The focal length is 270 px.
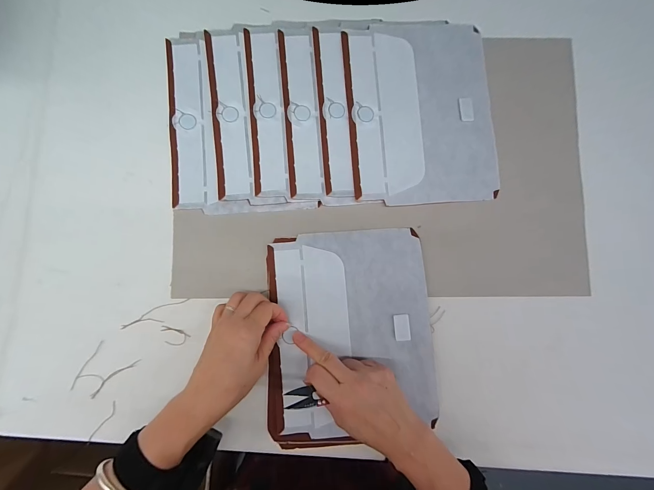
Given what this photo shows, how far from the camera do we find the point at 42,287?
35.9 centimetres

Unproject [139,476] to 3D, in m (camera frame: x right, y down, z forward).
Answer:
(-0.162, 0.200, 0.237)

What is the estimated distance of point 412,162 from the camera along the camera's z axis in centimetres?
37.0

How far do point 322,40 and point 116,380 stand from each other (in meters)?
0.527

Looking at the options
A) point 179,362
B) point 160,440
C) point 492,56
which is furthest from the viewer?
point 492,56

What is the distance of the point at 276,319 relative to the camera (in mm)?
330

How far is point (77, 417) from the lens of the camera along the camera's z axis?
344 mm

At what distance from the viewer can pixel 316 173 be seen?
0.366m

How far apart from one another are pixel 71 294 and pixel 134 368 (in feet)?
0.425

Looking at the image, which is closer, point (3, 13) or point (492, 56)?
point (3, 13)

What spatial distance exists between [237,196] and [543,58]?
536mm

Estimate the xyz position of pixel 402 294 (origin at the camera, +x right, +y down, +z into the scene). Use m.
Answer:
(0.096, 0.063, 0.350)

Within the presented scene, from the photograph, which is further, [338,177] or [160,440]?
[338,177]

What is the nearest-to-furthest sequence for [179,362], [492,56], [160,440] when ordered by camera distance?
1. [160,440]
2. [179,362]
3. [492,56]

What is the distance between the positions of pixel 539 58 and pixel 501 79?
0.206ft

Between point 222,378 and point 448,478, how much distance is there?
0.814 ft

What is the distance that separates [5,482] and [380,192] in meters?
0.804

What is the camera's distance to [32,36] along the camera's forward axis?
37.6cm

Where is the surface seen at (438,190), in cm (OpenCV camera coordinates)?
(14.9, -7.4, 36.8)

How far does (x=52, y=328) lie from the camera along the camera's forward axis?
359mm

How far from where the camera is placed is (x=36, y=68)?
0.373 metres

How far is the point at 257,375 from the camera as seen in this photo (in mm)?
293
